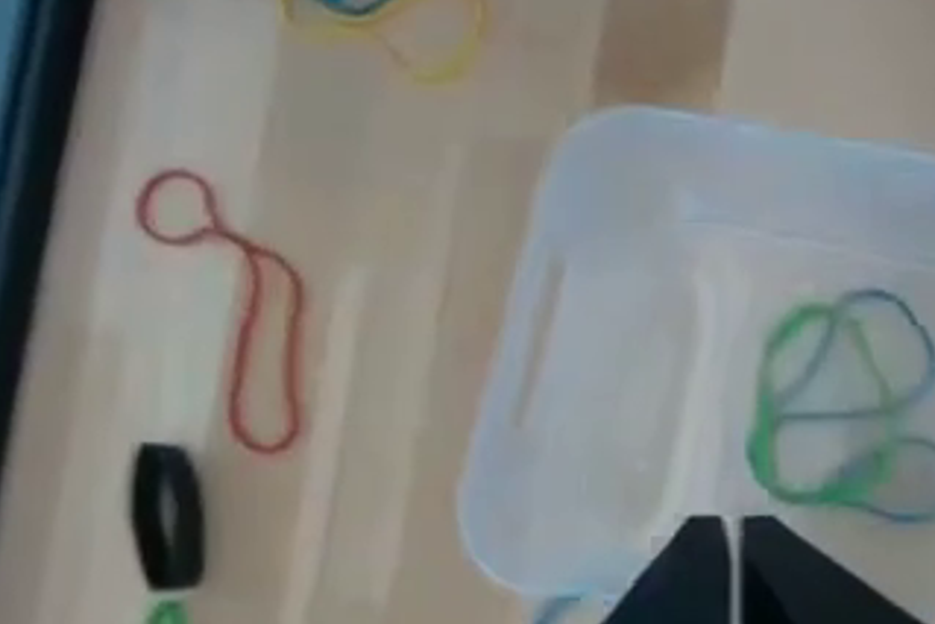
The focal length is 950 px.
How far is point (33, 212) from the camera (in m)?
0.405
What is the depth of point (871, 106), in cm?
32.7
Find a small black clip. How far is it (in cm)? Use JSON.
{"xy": [165, 484], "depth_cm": 36.7}
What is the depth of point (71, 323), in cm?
40.2
